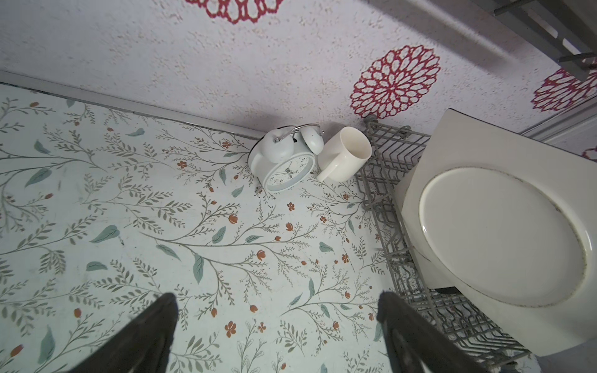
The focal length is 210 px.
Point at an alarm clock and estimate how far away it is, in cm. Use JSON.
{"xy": [283, 154], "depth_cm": 28.8}
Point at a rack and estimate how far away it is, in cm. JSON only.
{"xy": [399, 144], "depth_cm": 54.8}
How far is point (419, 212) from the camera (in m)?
0.334
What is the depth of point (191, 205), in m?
0.335
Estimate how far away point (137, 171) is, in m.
0.328
